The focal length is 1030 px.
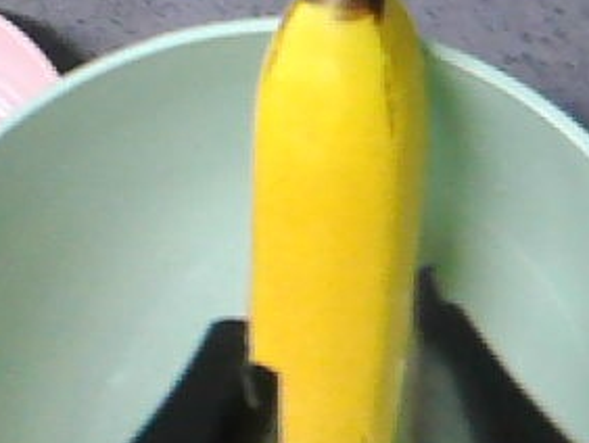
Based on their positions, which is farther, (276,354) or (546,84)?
(546,84)

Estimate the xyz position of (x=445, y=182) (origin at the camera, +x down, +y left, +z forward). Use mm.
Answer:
(-10, -38, 260)

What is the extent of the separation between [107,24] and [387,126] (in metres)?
0.243

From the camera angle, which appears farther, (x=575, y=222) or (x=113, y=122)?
(x=113, y=122)

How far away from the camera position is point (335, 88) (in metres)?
0.134

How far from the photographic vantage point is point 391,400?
9.3 centimetres

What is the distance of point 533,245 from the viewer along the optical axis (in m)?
0.259

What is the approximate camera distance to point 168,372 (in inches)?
11.99

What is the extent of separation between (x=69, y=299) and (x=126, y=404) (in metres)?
0.036

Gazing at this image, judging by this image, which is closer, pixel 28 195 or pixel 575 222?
pixel 575 222

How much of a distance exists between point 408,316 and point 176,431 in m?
0.075

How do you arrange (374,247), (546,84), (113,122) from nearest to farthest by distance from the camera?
(374,247), (113,122), (546,84)

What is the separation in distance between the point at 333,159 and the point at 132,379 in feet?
0.593

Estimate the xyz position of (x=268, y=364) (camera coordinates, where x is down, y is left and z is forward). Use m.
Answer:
(0.014, 0.002, 0.101)

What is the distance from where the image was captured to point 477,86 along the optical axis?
0.732ft

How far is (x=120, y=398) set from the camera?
302 mm

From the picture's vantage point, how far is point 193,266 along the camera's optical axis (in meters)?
0.302

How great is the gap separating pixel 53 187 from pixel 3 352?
1.86 inches

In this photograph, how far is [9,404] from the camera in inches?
11.14

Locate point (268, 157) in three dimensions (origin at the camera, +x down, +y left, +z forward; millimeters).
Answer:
(-9, 4, 142)

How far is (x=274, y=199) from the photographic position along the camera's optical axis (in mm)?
145

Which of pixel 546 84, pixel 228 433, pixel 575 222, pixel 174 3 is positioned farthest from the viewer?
pixel 174 3

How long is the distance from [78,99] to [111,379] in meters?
0.091
